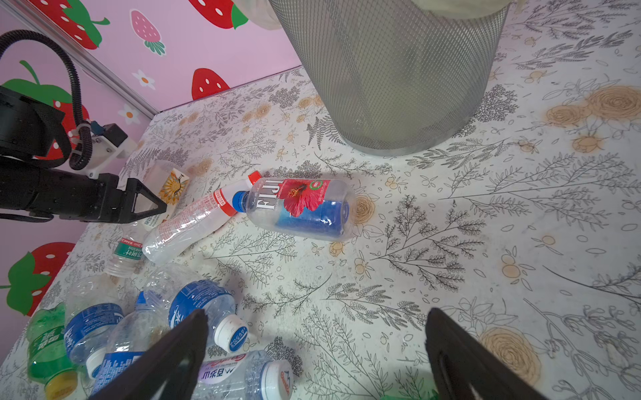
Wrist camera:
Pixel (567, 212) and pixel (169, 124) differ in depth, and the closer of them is pixel (567, 212).
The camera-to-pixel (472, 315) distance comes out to 202 millimetres.
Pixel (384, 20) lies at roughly 169 millimetres from the camera.
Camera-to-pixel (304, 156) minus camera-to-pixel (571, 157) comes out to 157 millimetres.
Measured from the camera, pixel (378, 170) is 311 millimetres away.
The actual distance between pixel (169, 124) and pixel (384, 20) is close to 708 millimetres.
